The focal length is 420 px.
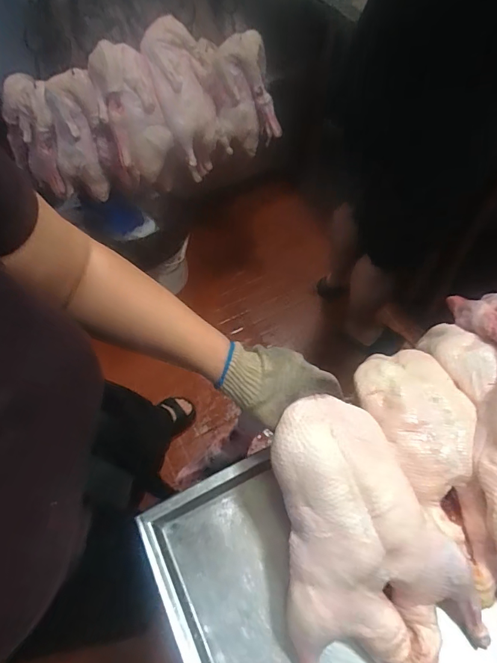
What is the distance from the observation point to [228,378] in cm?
47.2

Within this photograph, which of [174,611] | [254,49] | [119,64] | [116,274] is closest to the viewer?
[116,274]

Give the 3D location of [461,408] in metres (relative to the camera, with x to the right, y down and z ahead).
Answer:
(0.271, 0.098, 0.539)

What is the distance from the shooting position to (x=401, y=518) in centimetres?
43.8

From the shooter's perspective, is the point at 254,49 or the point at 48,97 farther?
the point at 254,49

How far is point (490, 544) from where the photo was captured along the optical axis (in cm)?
48.7

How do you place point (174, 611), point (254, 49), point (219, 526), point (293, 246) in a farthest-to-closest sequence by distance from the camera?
1. point (293, 246)
2. point (254, 49)
3. point (219, 526)
4. point (174, 611)

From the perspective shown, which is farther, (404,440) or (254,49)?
(254,49)

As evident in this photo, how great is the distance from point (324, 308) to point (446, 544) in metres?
1.282

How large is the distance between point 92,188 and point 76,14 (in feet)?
1.379

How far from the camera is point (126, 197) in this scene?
1.375 m

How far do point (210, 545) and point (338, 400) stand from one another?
0.252 metres

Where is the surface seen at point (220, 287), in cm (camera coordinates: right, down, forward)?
(-12.2, -19.3, 184.9)

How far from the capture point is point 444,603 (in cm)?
48.2

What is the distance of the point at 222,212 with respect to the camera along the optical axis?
1.832 metres

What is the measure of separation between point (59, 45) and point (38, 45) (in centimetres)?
6.9

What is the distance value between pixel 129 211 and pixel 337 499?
1228mm

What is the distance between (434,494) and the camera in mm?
507

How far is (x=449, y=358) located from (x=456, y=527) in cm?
21.4

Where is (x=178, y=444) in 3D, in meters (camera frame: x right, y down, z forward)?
(-0.237, 0.384, 1.433)

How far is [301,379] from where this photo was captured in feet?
1.561

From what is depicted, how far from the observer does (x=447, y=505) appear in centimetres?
53.5

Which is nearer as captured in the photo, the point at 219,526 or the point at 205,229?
the point at 219,526
